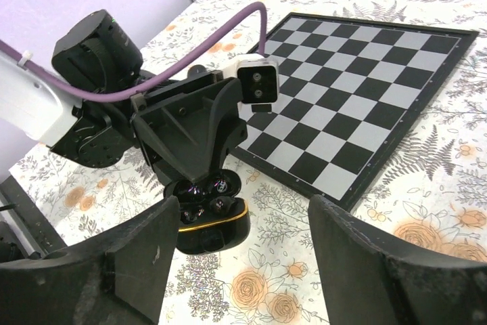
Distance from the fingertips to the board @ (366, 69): 34 centimeters.
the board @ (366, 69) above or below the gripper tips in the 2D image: Above.
